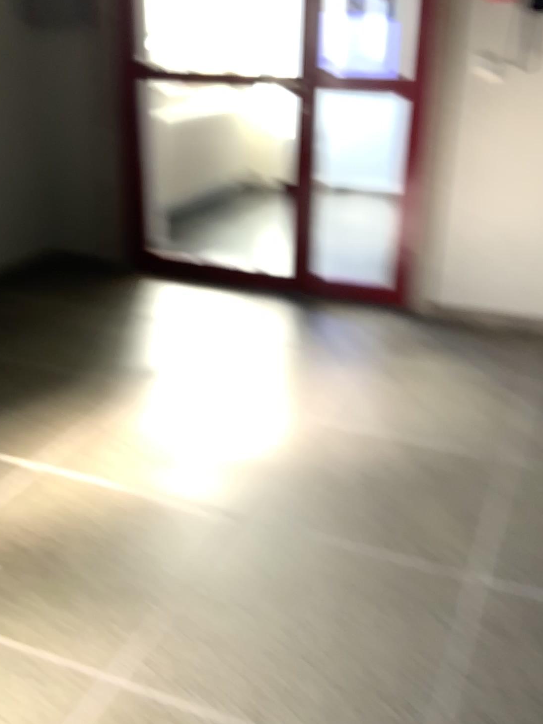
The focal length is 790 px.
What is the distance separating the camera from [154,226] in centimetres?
473

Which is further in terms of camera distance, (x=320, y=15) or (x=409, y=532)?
(x=320, y=15)

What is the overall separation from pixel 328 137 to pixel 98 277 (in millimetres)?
1500

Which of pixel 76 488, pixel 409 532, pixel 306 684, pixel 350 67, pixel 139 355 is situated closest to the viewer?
pixel 306 684

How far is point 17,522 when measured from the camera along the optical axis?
2.30m

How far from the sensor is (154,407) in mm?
3012

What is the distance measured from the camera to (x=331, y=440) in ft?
9.19

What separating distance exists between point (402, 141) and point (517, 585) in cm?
233

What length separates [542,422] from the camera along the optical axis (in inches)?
116

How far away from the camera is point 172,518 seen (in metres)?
2.35

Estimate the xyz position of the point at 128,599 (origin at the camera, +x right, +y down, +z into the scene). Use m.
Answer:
(-0.36, 0.60, 2.00)

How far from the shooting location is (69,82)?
4.37 m

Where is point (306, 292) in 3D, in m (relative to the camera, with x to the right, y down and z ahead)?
(0.18, -0.37, 4.26)

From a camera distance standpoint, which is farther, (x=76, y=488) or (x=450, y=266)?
(x=450, y=266)

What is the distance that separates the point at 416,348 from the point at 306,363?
552 millimetres

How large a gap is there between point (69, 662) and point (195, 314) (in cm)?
237

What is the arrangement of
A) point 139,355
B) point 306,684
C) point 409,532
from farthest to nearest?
point 139,355 > point 409,532 > point 306,684

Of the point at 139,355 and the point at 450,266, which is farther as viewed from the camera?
the point at 450,266

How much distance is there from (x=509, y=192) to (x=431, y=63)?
68 centimetres

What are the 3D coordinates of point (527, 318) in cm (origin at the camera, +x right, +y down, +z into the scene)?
(122, -21, 379)

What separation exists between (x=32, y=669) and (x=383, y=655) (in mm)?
801

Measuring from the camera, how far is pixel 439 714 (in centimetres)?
169

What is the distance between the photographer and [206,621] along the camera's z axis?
76.1 inches
